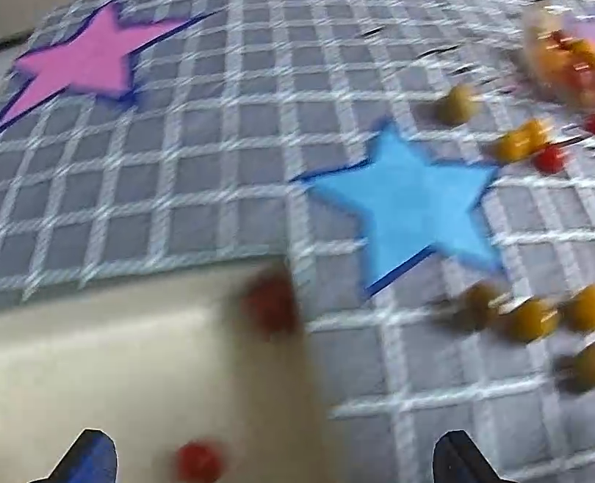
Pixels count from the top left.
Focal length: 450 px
**Question:** Could you estimate how far the spot at pixel (471,274) is from the camera?
**Answer:** 9.1 in

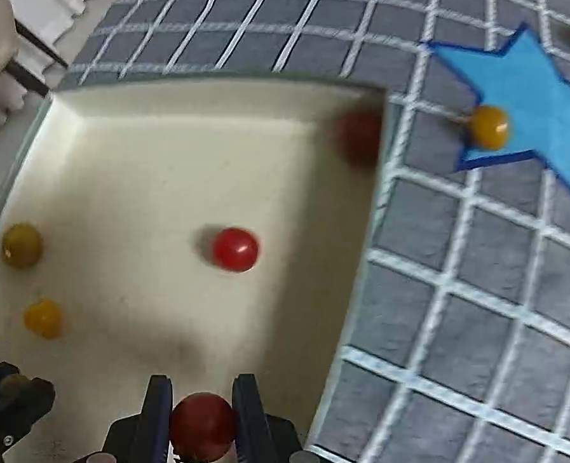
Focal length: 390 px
**Question:** Could you estimate how far the spot at pixel (264,60) is from the camera?
**Answer:** 8.8 in

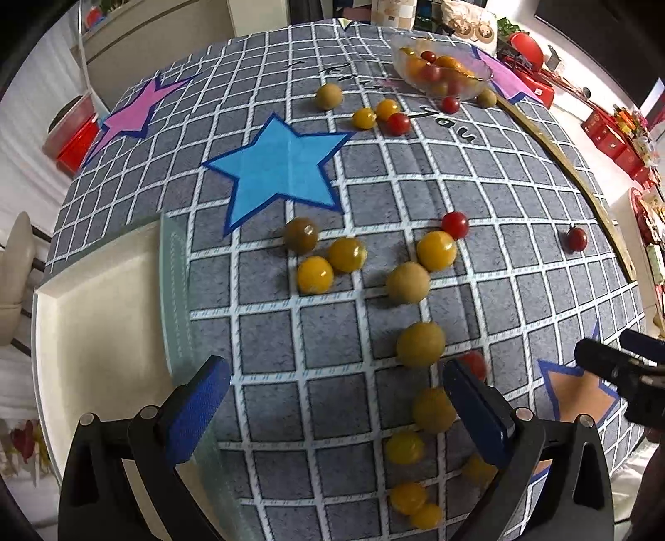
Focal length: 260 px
**Question:** Could you estimate how far the spot at pixel (392,227) is from the camera?
**Answer:** 6.7 in

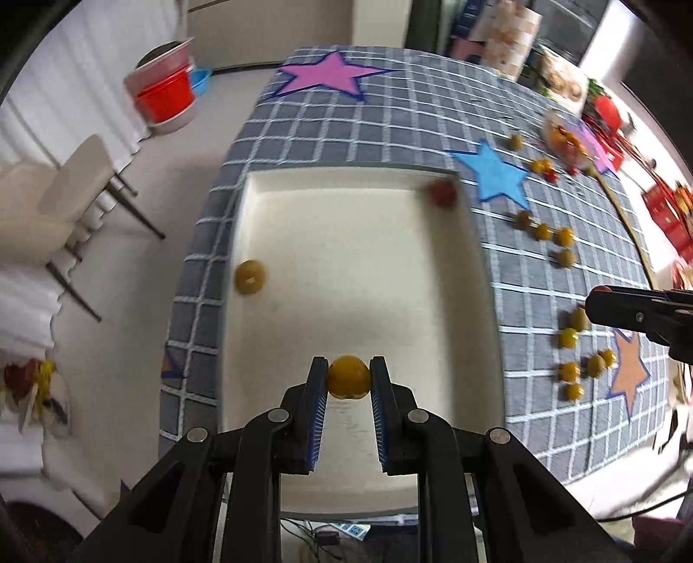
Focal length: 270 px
**Question:** Could you estimate how far the spot at pixel (144,288) is from the camera?
**Answer:** 30.8 in

